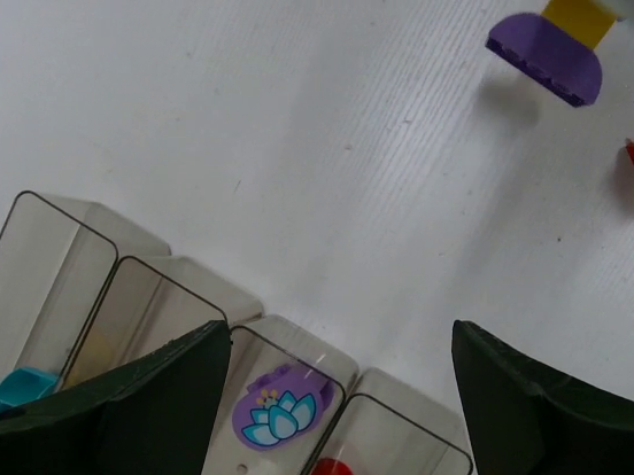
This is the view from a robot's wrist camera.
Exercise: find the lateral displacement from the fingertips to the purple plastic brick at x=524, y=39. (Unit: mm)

Right by 92 mm.

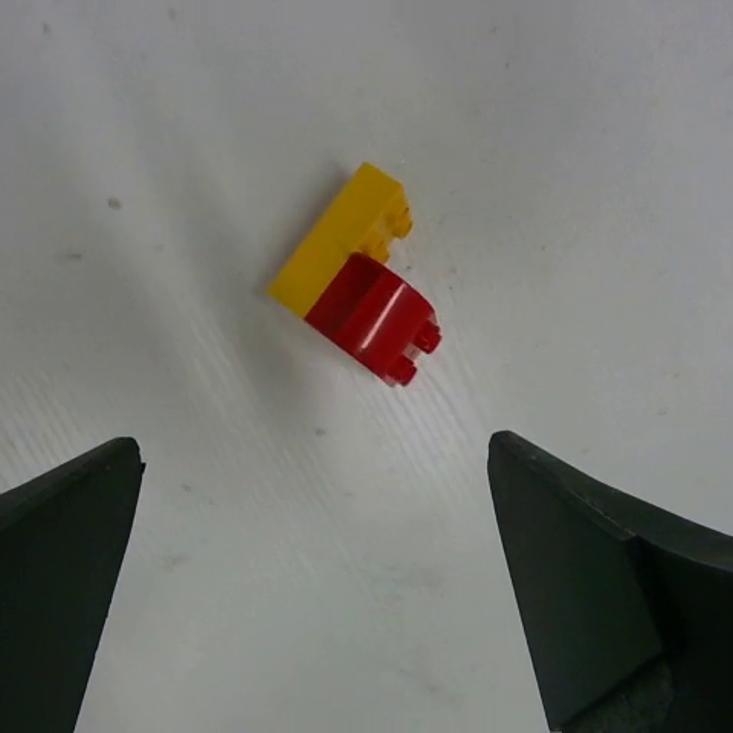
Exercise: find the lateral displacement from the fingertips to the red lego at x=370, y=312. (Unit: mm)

Right by 18 mm.

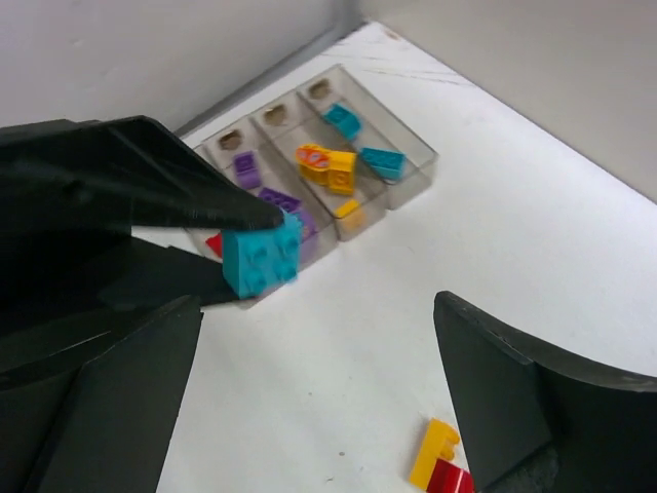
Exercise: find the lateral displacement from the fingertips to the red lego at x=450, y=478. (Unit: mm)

Right by 110 mm.

